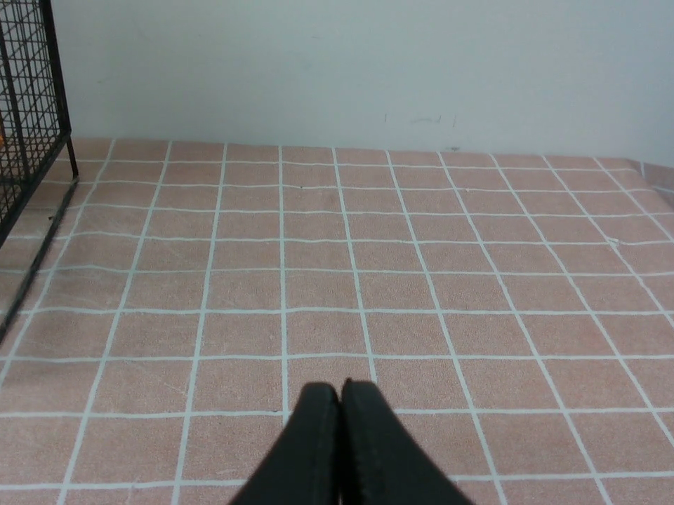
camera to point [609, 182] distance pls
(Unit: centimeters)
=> 60.9
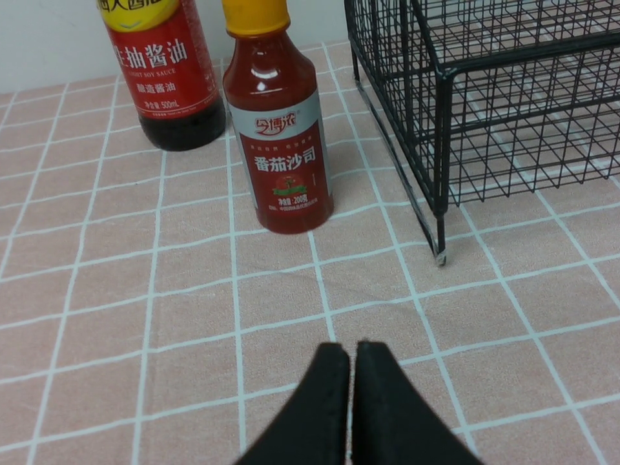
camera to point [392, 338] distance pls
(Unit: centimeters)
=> 29.5
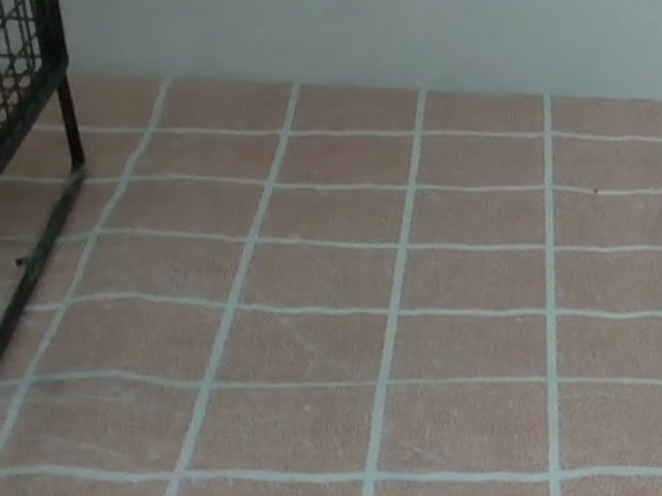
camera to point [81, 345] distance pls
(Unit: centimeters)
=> 49.0
